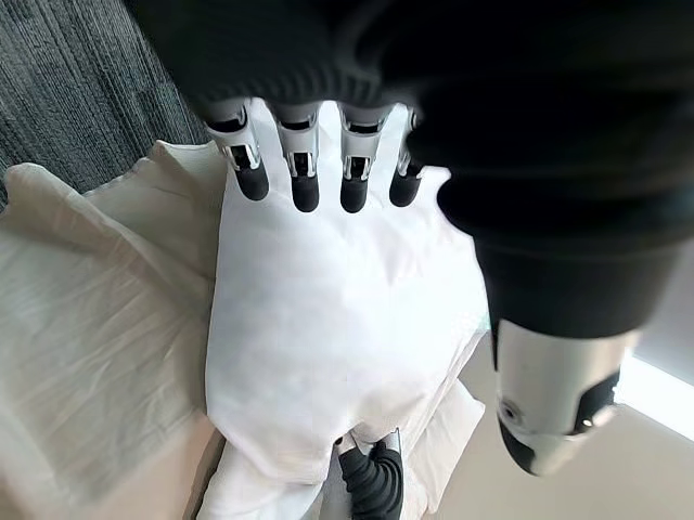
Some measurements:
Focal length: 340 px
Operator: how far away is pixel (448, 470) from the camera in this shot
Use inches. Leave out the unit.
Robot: 36.1
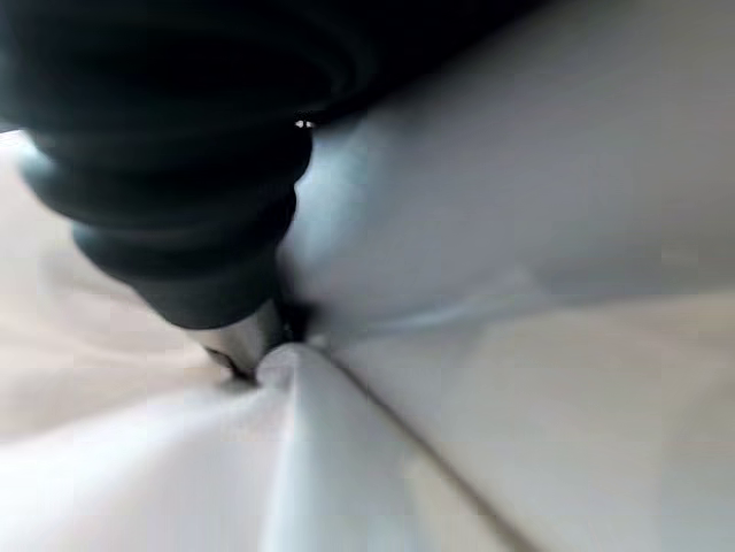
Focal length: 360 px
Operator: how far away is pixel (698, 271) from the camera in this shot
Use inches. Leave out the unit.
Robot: 2.4
